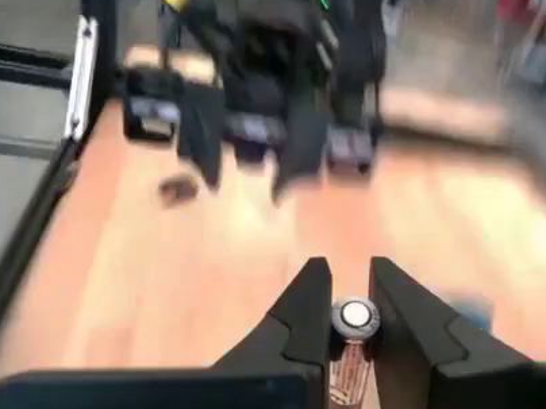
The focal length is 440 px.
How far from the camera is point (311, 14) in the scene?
301 millimetres

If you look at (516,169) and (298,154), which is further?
(516,169)

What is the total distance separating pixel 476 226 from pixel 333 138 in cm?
37.0

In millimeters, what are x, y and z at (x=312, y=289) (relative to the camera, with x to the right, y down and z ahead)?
(8, 16, 82)

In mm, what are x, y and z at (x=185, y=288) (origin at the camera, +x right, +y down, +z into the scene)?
(-80, 78, 421)

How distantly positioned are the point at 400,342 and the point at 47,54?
2.274 ft

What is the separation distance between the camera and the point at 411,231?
0.55 metres

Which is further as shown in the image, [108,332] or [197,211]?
[197,211]

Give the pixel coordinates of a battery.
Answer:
(346, 358)

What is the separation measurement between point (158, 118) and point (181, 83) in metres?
0.03

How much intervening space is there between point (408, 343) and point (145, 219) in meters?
0.43

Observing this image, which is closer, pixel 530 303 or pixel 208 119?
pixel 208 119

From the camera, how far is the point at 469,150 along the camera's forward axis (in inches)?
29.46

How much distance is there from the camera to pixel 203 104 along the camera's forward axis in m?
0.28

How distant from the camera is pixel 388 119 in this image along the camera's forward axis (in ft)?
2.45

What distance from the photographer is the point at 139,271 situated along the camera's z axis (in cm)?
42.5

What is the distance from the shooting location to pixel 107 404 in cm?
3.6

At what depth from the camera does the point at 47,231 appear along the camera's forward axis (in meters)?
0.44
